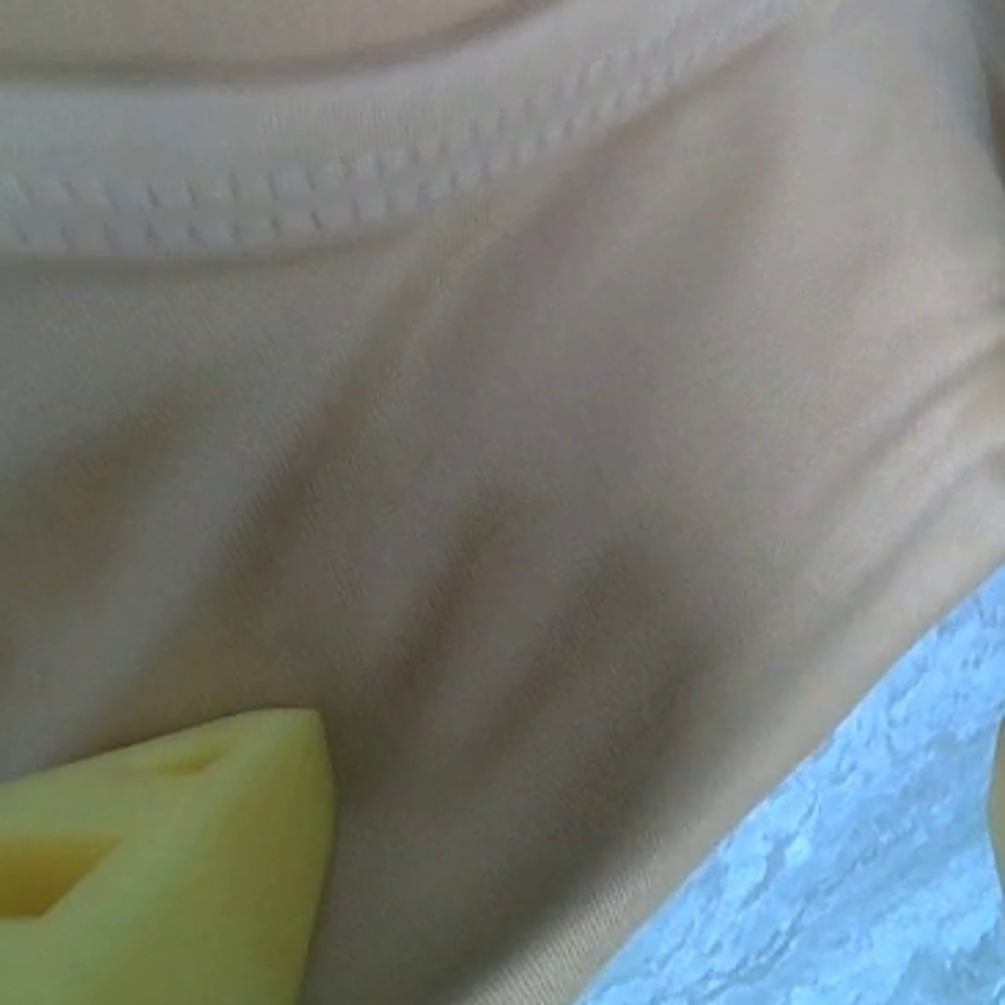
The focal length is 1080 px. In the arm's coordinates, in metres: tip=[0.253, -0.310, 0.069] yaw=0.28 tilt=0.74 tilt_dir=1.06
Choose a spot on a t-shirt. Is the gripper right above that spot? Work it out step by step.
T-shirt: at (440, 448)
Going straight down, the gripper lands at: (571, 727)
Error right in the image ≈ -0.013 m
Error up in the image ≈ 0.028 m
Image right, in the arm's axes = (cos(yaw), sin(yaw)) = (cos(0.28), sin(0.28)) = (0.961, 0.276)
Image up, in the arm's axes = (-sin(yaw), cos(yaw)) = (-0.276, 0.961)
Move = error right · image right + error up · image up = -0.013 · (0.961, 0.276) + 0.028 · (-0.276, 0.961) = (-0.020, 0.023) m
Target = tip + move = (0.253, -0.310) + (-0.020, 0.023) = (0.233, -0.287) m
Length of the move = √((-0.020)² + 0.023²) = 0.030 m
Lined up (within 0.02 m)? 0.030 ≥ 0.02, so no
